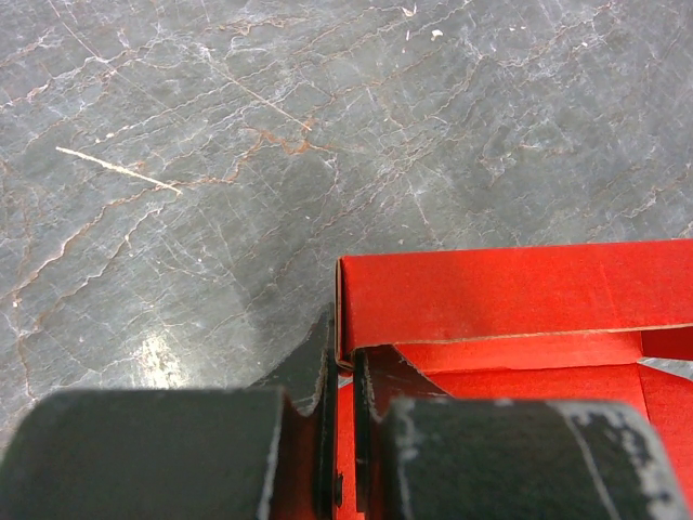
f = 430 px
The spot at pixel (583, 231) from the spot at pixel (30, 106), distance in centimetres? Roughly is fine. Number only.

37

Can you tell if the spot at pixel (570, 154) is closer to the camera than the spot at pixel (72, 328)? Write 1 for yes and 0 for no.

0

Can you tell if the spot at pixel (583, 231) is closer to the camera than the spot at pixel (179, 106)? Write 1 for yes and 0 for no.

0

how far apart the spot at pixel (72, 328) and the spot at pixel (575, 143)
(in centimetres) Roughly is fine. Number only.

36

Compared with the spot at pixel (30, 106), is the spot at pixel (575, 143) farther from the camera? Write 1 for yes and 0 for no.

1

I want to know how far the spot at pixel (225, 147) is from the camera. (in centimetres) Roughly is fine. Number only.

26

